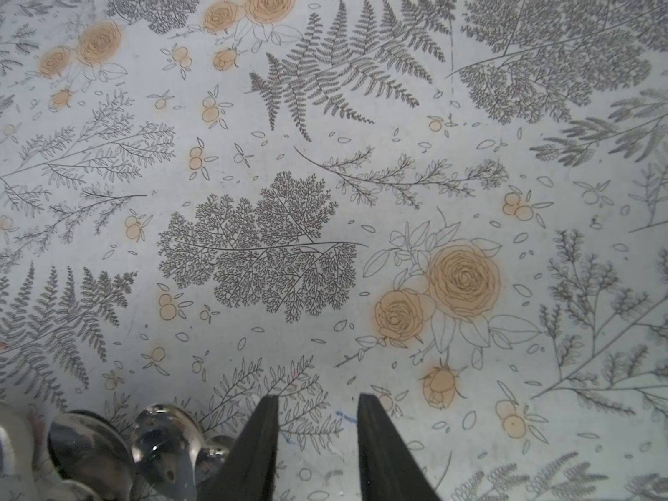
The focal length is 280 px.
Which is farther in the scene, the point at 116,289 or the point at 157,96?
the point at 157,96

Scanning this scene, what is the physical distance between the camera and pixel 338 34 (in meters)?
0.20

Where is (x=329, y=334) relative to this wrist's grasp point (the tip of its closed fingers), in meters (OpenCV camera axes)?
(0.002, -0.006, 0.066)

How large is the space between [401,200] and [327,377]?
10.6 cm

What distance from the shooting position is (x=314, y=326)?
16.3 centimetres

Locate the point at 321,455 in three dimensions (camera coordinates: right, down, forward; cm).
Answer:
(-0.7, 10.1, 14.9)

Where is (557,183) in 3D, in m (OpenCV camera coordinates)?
(0.128, -0.036, 0.170)

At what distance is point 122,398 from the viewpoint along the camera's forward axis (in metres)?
0.16

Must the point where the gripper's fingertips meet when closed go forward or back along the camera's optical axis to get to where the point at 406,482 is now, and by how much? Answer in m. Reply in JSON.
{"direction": "back", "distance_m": 0.033}

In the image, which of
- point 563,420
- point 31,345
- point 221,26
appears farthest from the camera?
point 221,26

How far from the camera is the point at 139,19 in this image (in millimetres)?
217

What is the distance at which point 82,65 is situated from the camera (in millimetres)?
212

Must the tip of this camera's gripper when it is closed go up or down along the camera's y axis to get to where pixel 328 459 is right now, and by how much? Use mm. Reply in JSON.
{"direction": "down", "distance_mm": 52}

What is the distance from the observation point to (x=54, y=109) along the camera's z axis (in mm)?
207

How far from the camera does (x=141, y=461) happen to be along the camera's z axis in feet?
0.46

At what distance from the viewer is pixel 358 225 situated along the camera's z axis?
17.3 centimetres

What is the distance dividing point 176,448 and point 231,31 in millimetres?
259

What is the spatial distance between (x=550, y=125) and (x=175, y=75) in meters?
0.26

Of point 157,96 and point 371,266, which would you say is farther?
point 157,96

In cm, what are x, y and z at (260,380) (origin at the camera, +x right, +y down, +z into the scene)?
(-4.2, 7.0, 15.8)

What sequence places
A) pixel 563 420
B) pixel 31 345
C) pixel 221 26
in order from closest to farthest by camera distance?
1. pixel 563 420
2. pixel 31 345
3. pixel 221 26

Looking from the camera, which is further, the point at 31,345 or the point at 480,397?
the point at 31,345

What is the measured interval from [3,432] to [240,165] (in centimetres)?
21.3

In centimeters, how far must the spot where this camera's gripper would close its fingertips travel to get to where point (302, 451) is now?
7.5

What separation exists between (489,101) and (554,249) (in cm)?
9.2

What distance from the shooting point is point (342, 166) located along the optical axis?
18.1cm

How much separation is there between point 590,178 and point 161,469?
0.28 meters
